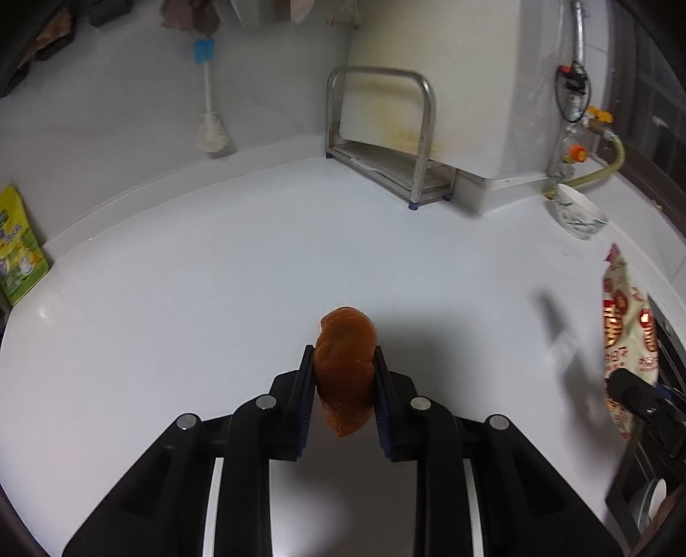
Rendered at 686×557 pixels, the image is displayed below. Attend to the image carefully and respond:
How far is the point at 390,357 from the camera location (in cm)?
17.3

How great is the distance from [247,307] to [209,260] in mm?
78

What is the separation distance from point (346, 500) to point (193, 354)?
0.142 meters

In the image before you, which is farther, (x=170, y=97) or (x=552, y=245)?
(x=552, y=245)

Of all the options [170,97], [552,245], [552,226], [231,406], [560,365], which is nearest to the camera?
[231,406]

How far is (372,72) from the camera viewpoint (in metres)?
0.249

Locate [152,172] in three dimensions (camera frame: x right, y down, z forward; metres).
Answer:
(-0.283, -0.171, 0.287)

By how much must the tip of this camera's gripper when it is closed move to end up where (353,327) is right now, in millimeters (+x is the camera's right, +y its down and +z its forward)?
(5, -18, -17)

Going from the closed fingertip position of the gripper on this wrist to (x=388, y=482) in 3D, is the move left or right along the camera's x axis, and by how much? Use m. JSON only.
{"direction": "right", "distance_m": 0.025}

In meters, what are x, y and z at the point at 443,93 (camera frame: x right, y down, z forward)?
(0.106, -0.206, 0.207)

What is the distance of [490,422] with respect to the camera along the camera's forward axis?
0.064 metres

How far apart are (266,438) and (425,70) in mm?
344

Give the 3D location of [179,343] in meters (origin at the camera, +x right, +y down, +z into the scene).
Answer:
(-0.125, 0.043, 0.169)

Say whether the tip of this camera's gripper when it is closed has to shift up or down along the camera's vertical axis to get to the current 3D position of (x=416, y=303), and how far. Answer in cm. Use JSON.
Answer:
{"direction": "up", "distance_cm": 2.2}

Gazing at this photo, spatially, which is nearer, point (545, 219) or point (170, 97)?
point (170, 97)

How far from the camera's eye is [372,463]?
0.124 metres

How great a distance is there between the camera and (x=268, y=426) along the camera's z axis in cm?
7.0

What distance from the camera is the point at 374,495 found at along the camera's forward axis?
0.362ft

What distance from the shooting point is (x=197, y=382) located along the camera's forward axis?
15.0 centimetres

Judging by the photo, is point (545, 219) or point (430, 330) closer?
point (430, 330)

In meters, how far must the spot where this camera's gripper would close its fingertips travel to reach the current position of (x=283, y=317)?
0.078

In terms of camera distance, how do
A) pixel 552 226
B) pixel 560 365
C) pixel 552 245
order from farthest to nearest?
pixel 552 226, pixel 552 245, pixel 560 365

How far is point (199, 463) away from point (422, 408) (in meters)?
0.071

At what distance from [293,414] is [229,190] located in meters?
0.355

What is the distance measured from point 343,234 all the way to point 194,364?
187mm

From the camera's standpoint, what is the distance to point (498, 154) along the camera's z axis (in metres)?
0.196

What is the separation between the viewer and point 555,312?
204 millimetres
